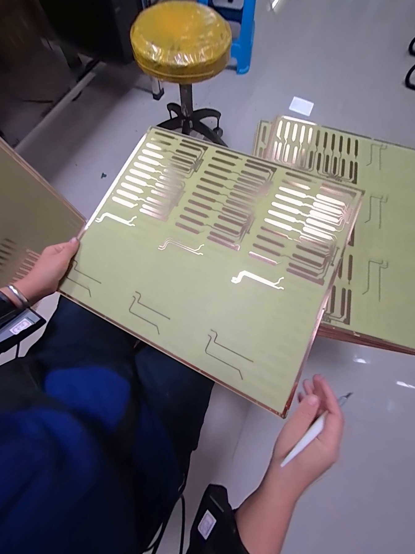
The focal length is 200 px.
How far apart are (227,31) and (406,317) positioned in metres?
0.97

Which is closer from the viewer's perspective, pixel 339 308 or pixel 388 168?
pixel 339 308

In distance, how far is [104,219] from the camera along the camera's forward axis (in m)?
0.42

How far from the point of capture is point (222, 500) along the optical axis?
0.832 ft

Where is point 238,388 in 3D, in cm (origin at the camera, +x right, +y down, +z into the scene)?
(5.0, 17.9, 31.5)

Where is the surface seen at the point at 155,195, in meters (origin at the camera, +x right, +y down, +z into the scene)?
(-0.112, -0.176, 0.424)

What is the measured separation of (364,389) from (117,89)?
2688mm

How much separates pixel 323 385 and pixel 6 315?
50.3 cm

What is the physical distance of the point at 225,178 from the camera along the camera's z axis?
0.41 meters

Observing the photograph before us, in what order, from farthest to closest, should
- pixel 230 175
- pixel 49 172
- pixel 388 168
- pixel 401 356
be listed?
pixel 401 356 > pixel 49 172 > pixel 388 168 > pixel 230 175

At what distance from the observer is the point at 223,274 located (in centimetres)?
36.6

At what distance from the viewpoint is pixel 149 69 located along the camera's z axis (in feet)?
2.04

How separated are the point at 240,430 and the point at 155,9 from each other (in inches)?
57.63

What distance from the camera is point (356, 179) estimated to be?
43.9 centimetres

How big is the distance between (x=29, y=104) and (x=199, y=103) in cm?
94.3

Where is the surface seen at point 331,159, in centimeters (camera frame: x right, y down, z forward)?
(28.7, -27.1, 45.7)

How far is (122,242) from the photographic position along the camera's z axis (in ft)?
1.34

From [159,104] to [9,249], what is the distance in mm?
1143

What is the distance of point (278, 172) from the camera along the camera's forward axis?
40.5 centimetres

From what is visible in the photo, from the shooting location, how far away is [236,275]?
362mm

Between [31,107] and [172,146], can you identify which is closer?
[172,146]

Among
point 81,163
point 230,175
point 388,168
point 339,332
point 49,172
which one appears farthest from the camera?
point 81,163
